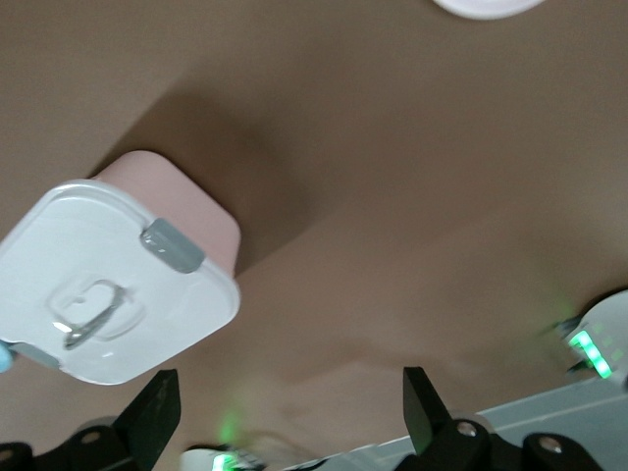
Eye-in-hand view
[request] As seen in the photo, which lies farther from the camera: the spot at pixel 59,178 or the spot at pixel 397,89?
[reply] The spot at pixel 59,178.
[request] Looking at this photo, what's the depth of the spot at pixel 381,72?
[reply] Approximately 41.9 cm.
[request] So which is further, the spot at pixel 356,286 or the spot at pixel 543,99?
[reply] The spot at pixel 356,286.
